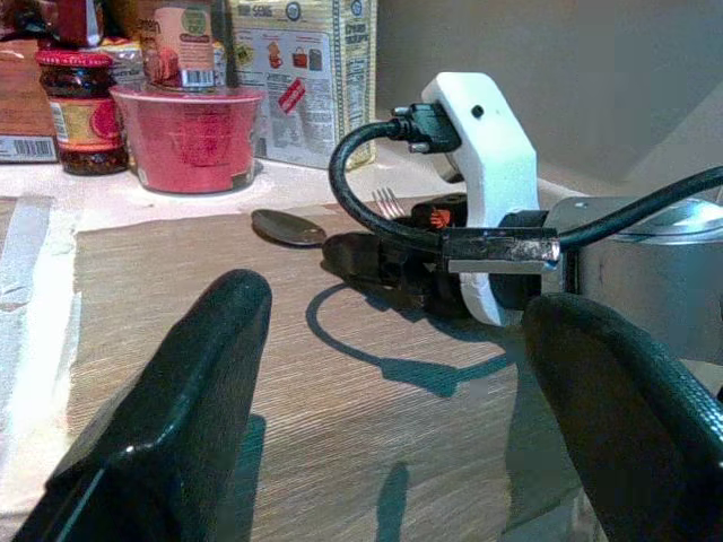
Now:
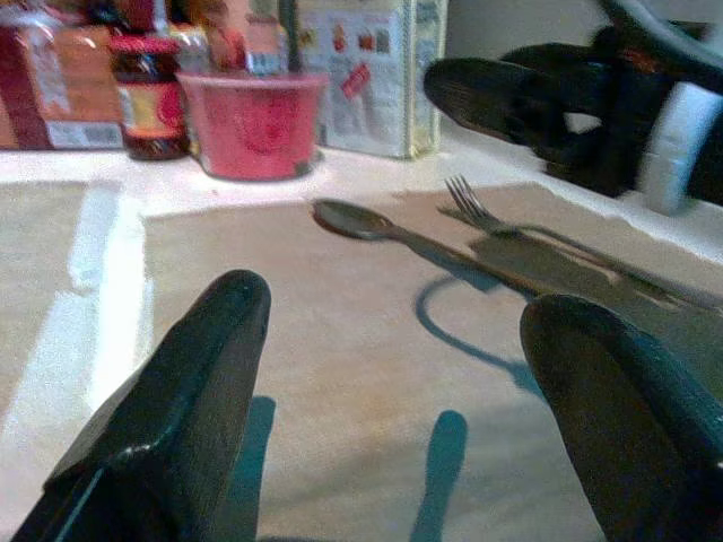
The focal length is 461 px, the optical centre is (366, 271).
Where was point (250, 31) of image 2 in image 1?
[184, 49]
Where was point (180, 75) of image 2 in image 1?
[113, 90]
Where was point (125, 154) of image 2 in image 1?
[59, 167]
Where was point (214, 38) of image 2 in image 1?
[149, 55]
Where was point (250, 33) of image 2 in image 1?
[184, 51]
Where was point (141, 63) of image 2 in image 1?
[73, 78]
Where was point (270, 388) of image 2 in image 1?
hidden
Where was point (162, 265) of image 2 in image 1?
[92, 279]
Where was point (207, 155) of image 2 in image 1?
[143, 169]
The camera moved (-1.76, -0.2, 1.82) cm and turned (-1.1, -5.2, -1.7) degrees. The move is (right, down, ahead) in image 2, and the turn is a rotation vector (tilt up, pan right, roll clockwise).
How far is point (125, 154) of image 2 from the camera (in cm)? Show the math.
Same point in image 1: (59, 167)
Lens distortion: small
With the camera's turn undone = (59, 167) rotated by (1.1, 5.2, 1.7) degrees = (118, 155)
Disparity in x = 118 - 125 = -7 px, too small to triangulate
Depth by eye ≈ 45.9 cm
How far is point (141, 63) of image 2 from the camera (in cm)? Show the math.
Same point in image 1: (73, 78)
Lens distortion: small
With the camera's turn undone = (73, 78) rotated by (1.1, 5.2, 1.7) degrees = (132, 70)
Disparity in x = 132 - 141 = -9 px, too small to triangulate
Depth by eye ≈ 40.4 cm
